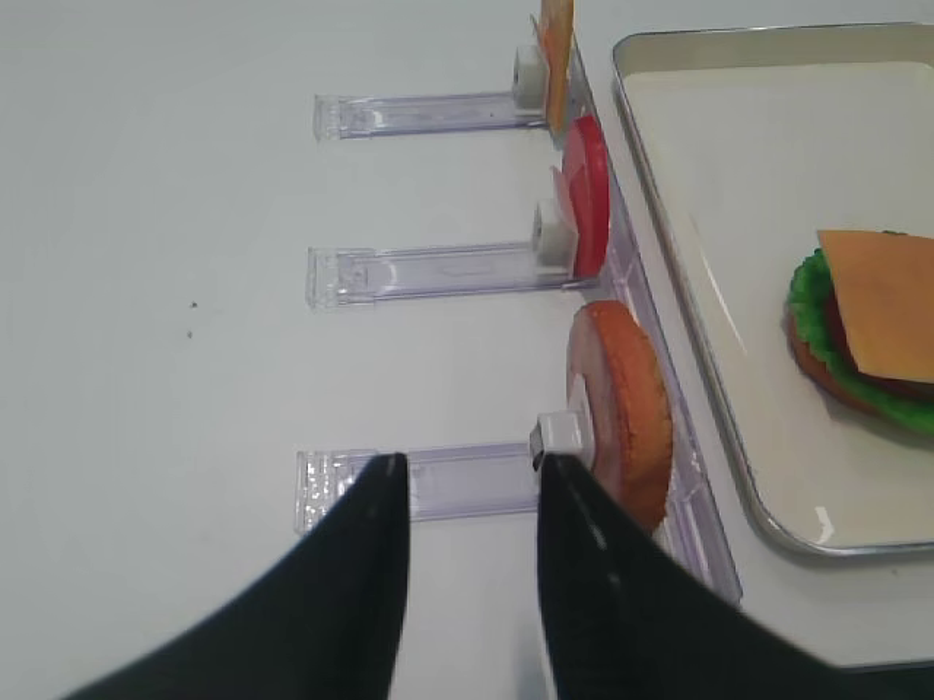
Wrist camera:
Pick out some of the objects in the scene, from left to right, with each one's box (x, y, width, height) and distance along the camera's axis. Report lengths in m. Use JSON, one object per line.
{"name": "brown toy bread bun", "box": [568, 300, 105, 231], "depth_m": 0.257}
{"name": "white tray", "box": [614, 25, 320, 531], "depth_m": 0.465}
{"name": "brown toy bread bun", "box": [787, 315, 92, 101], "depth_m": 0.355}
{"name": "orange toy cheese slice", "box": [820, 230, 114, 154], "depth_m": 0.339}

